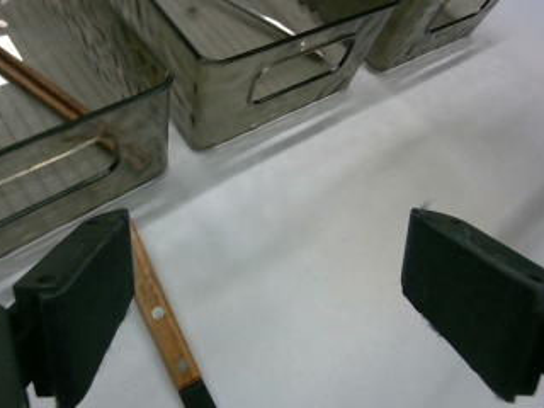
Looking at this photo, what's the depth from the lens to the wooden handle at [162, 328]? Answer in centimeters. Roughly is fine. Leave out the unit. 18
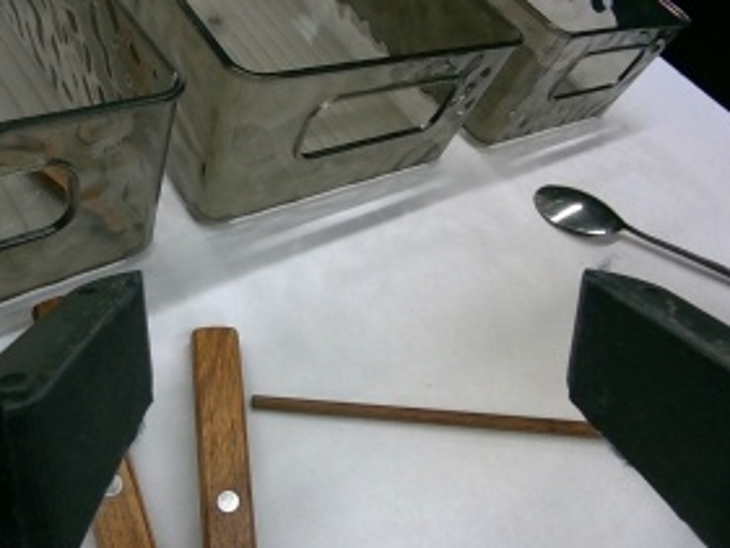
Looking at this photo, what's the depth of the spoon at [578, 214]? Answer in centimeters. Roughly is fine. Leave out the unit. 33
